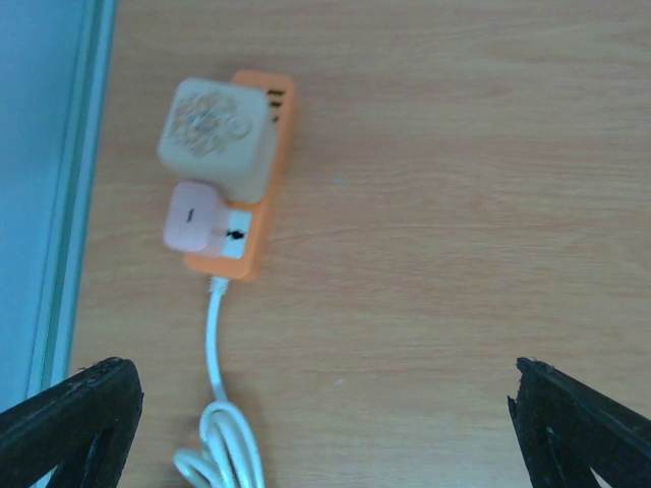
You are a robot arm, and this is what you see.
Of the two, the point at (104,15) and the point at (594,415), which is closest to the camera?
Options: the point at (594,415) | the point at (104,15)
the point at (594,415)
Of the two, the point at (372,43) and the point at (457,347), which is closest to the camera?
Options: the point at (372,43) | the point at (457,347)
the point at (457,347)
what is distance of the point at (356,310) to the camera
Options: 0.150 m | 0.603 m | 0.300 m
0.300 m
Distance, the point at (372,43) to the point at (479,194)?
Options: 0.017 m | 0.036 m | 0.161 m | 0.076 m
0.161 m
Need depth of the point at (27,127) from the camera.
Options: 0.175 m | 0.328 m
0.328 m
distance from camera to the point at (479,194)?
Options: 0.636 m | 0.315 m
0.315 m
